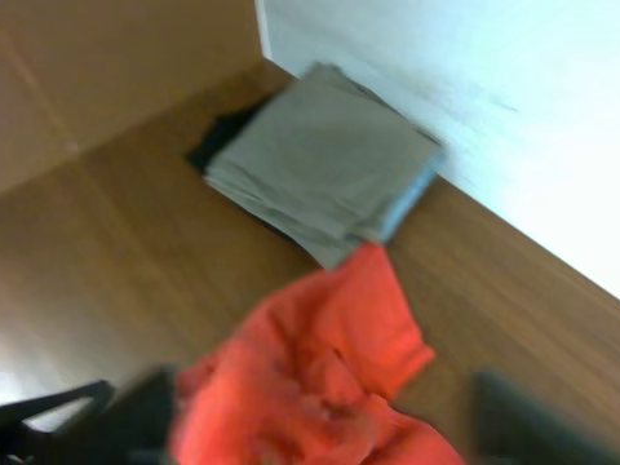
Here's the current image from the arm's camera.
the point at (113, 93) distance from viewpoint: 28.9 inches.
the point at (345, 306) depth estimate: 21.6 inches.
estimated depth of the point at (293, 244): 23.9 inches.
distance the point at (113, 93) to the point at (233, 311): 18.1 inches.
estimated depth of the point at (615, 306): 20.8 inches.
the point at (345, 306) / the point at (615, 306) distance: 13.8 inches.
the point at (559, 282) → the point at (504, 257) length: 3.0 inches.
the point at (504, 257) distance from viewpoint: 22.8 inches.
